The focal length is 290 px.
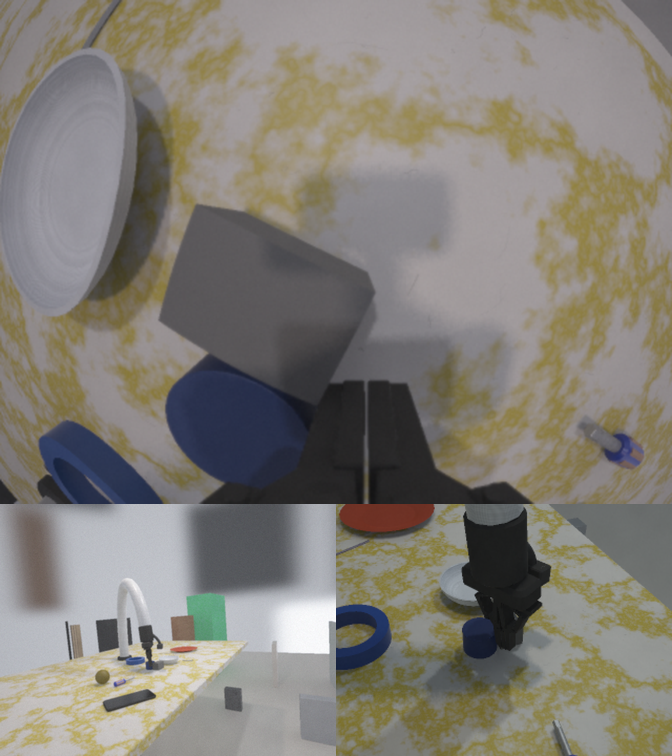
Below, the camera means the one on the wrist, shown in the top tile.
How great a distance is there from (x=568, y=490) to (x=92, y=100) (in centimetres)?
35.0

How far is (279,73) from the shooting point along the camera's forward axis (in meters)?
0.10

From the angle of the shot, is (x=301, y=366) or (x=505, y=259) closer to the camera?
(x=301, y=366)

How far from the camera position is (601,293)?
0.09 metres

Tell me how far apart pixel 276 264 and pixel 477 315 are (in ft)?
0.25

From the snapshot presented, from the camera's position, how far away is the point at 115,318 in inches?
4.18

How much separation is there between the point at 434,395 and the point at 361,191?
0.270 ft

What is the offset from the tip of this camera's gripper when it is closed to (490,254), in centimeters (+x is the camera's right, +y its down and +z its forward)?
(4.7, -4.3, 1.7)

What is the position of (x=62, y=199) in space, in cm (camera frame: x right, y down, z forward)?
(-13.7, -2.5, 10.0)

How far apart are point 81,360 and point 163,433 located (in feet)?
0.20

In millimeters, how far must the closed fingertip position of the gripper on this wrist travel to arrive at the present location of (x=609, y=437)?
150

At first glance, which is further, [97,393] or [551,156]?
[97,393]

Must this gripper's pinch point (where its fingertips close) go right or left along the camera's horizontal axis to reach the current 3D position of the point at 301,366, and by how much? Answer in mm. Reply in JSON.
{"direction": "left", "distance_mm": 17}

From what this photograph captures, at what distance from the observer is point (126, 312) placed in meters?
0.10

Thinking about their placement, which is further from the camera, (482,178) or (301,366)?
(482,178)

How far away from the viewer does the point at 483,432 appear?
0.10 m

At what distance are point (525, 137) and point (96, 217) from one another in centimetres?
18.2

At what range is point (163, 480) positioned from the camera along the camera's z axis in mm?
114

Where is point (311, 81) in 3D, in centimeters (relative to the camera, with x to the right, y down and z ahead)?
(-1.0, -6.2, 9.4)

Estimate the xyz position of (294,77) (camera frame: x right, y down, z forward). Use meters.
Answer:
(-0.016, -0.064, 0.095)

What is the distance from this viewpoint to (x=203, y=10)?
94 millimetres

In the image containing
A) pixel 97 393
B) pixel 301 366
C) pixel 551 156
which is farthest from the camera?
pixel 97 393

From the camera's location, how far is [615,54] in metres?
0.08

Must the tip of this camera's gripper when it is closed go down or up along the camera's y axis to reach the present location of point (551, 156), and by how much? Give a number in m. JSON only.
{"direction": "up", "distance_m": 0.083}

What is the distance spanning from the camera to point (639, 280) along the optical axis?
0.300 feet

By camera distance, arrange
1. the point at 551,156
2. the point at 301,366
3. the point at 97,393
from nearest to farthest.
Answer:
the point at 301,366, the point at 551,156, the point at 97,393

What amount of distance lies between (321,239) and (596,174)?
0.407ft
